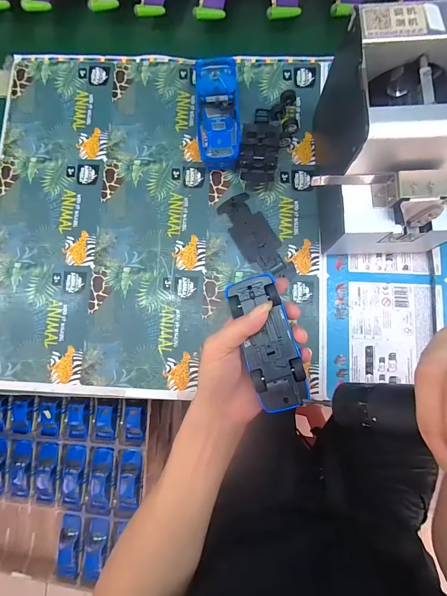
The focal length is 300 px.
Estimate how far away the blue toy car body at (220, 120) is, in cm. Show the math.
Endpoints: (213, 58), (221, 169)
Actual span ~ 14.0 cm
Apparent span = sqrt((221 - 213)**2 + (169 - 58)**2) = 111 px
Distance = focal length * actual span / apparent span = 300 * 14.0 / 111 = 37.8 cm
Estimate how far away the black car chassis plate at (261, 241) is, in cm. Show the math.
Endpoints: (233, 196), (289, 279)
Actual span ~ 12.5 cm
Apparent span = sqrt((289 - 233)**2 + (279 - 196)**2) = 100 px
Distance = focal length * actual span / apparent span = 300 * 12.5 / 100 = 37.5 cm
